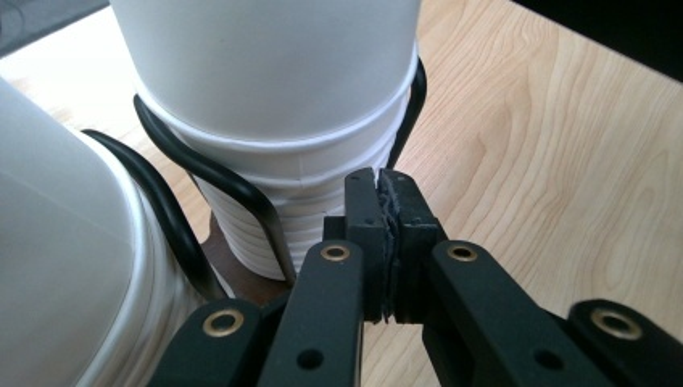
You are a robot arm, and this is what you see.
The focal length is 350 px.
Input: How far does the spot at pixel (x=347, y=115) lie from the point of view of this shot?
Output: 94 millimeters
Input: Estimate the camera's range to the spot at pixel (x=559, y=363).
Output: 45 millimeters
Input: please estimate depth for the spot at pixel (x=429, y=228)
Output: 76 millimeters
